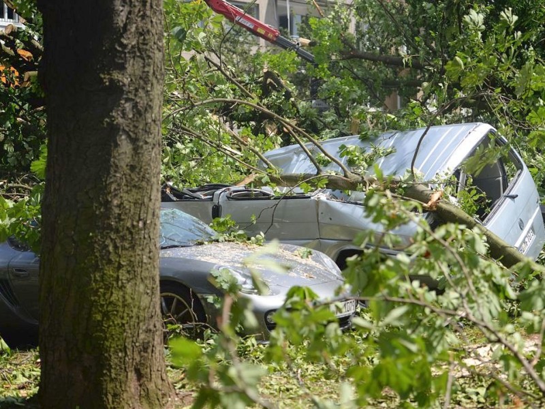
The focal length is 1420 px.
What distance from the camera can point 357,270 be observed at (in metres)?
5.43

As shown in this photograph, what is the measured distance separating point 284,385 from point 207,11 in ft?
17.4

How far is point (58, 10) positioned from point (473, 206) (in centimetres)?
730

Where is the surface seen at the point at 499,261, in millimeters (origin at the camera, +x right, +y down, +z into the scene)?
(1999, 501, 12500)

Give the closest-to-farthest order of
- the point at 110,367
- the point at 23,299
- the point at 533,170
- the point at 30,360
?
1. the point at 110,367
2. the point at 30,360
3. the point at 23,299
4. the point at 533,170

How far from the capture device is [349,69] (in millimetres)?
25969

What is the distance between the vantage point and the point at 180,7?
518 inches

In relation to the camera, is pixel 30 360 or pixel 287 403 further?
pixel 30 360

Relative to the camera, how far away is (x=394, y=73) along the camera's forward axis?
2612 cm

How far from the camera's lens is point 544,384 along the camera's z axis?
4.99 metres

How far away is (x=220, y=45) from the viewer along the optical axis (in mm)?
16328

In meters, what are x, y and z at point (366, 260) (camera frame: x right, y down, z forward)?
(0.36, 0.22, 5.48)

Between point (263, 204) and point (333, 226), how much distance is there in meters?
1.29

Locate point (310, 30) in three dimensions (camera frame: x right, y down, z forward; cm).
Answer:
(131, -602, 4909)

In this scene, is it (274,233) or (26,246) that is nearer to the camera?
(26,246)

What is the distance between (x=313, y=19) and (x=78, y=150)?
59.6 ft

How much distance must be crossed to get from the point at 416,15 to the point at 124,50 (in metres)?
17.0

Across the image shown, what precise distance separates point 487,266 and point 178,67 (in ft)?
27.4

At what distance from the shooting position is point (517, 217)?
1527 cm

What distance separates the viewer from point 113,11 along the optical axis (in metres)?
7.23

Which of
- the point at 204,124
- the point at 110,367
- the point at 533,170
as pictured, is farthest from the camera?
the point at 533,170

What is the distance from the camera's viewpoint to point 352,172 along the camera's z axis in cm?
1455
